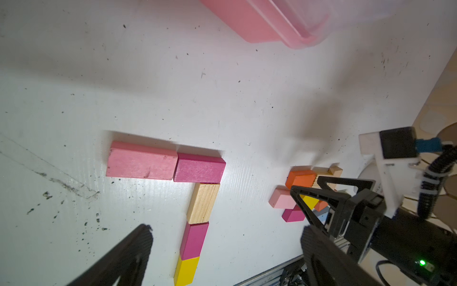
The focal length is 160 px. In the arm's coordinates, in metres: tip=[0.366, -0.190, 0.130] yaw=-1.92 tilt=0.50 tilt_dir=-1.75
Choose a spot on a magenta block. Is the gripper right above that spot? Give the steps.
Magenta block: pixel (197, 168)
Spot straight below the gripper: (184, 159)
Gap right in the image ≈ 0.013 m
Gap up in the image ≈ -0.015 m
Image right, in the arm's axes = (cos(yaw), sin(yaw)) = (cos(-1.92), sin(-1.92)) = (-0.342, -0.940)
Image up, in the arm's axes = (-sin(yaw), cos(yaw)) = (0.940, -0.342)
Move = gap right * image right + gap up * image up = 0.013 * (-0.342, -0.940) + (-0.015) * (0.940, -0.342) = (-0.019, -0.007) m
Goal = tip + move = (0.366, -0.190) + (-0.019, -0.007) = (0.347, -0.197) m
Length of the move = sqrt((-0.019)^2 + (-0.007)^2) = 0.02025 m
Lined up (within 0.02 m)? 0.02025 >= 0.02, so no
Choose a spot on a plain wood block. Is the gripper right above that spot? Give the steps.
Plain wood block: pixel (205, 191)
Spot straight below the gripper: (184, 159)
Gap right in the image ≈ 0.021 m
Gap up in the image ≈ -0.050 m
Image right, in the arm's axes = (cos(yaw), sin(yaw)) = (cos(-1.92), sin(-1.92)) = (-0.342, -0.940)
Image up, in the arm's axes = (-sin(yaw), cos(yaw)) = (0.940, -0.342)
Move = gap right * image right + gap up * image up = 0.021 * (-0.342, -0.940) + (-0.050) * (0.940, -0.342) = (-0.054, -0.003) m
Goal = tip + move = (0.366, -0.190) + (-0.054, -0.003) = (0.312, -0.193) m
Length of the move = sqrt((-0.054)^2 + (-0.003)^2) = 0.054 m
Lined up (within 0.02 m)? 0.054 >= 0.02, so no
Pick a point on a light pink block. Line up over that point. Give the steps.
Light pink block: pixel (281, 200)
Spot straight below the gripper: (184, 159)
Gap right in the image ≈ 0.163 m
Gap up in the image ≈ -0.117 m
Image right, in the arm's axes = (cos(yaw), sin(yaw)) = (cos(-1.92), sin(-1.92)) = (-0.342, -0.940)
Image up, in the arm's axes = (-sin(yaw), cos(yaw)) = (0.940, -0.342)
Move = gap right * image right + gap up * image up = 0.163 * (-0.342, -0.940) + (-0.117) * (0.940, -0.342) = (-0.166, -0.113) m
Goal = tip + move = (0.366, -0.190) + (-0.166, -0.113) = (0.200, -0.303) m
Length of the move = sqrt((-0.166)^2 + (-0.113)^2) = 0.201 m
Lined up already (within 0.02 m)? 0.201 >= 0.02, so no
